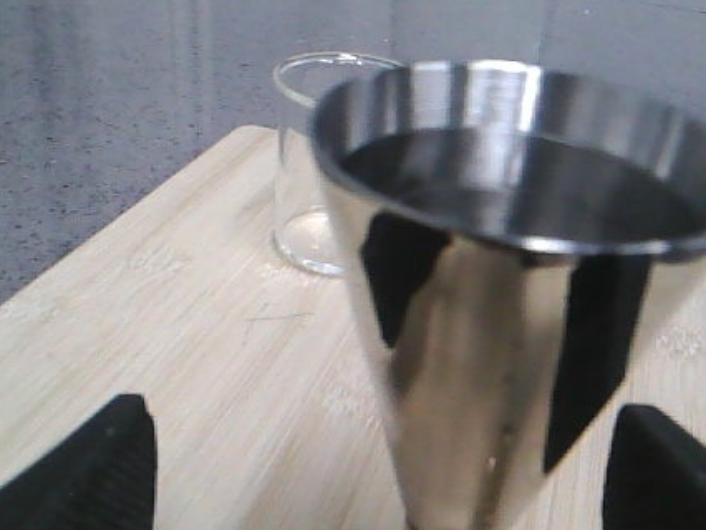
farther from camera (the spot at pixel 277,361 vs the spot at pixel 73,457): the spot at pixel 277,361
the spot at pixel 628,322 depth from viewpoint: 2.9 in
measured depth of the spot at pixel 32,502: 3.3 in
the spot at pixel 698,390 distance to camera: 9.1 in
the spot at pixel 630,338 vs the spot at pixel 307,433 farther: the spot at pixel 307,433
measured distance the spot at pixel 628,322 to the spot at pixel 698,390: 6.9 in
